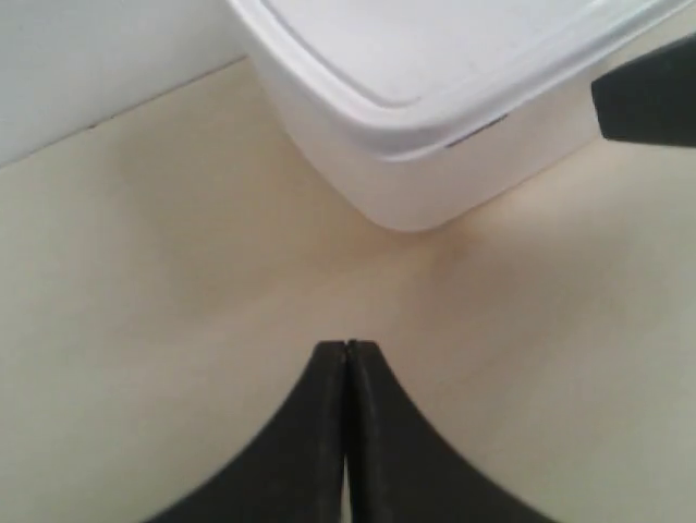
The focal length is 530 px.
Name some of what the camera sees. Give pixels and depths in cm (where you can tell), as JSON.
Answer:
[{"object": "wall", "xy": [86, 53], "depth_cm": 22.9}, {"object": "container", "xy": [418, 173]}]

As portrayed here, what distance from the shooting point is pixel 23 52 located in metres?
0.217

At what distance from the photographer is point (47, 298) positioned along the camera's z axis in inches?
8.37

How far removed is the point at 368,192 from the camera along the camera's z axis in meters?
0.199

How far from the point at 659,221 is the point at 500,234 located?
0.056m

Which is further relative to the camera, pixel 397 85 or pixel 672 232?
pixel 672 232

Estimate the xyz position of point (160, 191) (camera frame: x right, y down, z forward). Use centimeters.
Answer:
(-8.2, -3.1, 23.4)

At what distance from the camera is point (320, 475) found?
6.9 centimetres

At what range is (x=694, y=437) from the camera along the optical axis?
0.159 m

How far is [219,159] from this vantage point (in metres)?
0.239

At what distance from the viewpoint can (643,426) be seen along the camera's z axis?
0.162m

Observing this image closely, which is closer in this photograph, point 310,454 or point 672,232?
point 310,454

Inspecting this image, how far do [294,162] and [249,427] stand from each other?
0.112 m

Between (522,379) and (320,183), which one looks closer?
(522,379)

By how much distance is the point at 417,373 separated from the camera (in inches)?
7.04

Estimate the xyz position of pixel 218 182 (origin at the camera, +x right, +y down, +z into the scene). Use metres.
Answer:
(-0.056, -0.034, 0.232)

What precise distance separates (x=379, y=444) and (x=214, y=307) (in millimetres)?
135

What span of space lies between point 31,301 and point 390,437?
18.7 centimetres
